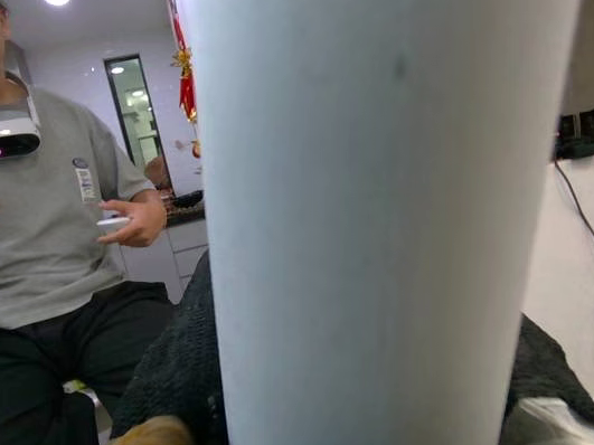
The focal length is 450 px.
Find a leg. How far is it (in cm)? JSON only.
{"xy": [125, 316], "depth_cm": 95.9}
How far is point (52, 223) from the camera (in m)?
0.96
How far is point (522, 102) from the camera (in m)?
0.05
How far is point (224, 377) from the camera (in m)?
0.06
